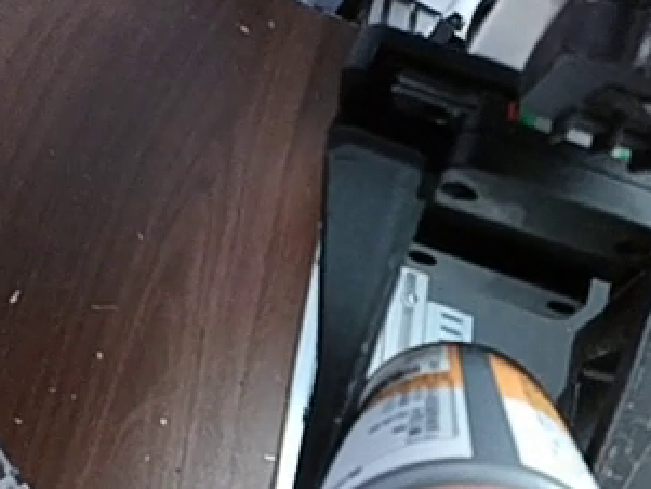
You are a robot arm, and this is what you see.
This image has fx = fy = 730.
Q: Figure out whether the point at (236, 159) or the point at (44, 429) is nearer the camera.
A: The point at (44, 429) is closer to the camera.
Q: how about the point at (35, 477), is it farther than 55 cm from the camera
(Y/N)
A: N
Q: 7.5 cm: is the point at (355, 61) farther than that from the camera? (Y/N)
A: Y
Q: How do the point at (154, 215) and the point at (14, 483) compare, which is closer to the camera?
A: the point at (14, 483)
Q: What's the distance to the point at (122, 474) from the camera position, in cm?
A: Looks like 39.4 cm.
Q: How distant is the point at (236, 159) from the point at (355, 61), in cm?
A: The distance is about 39.1 cm.
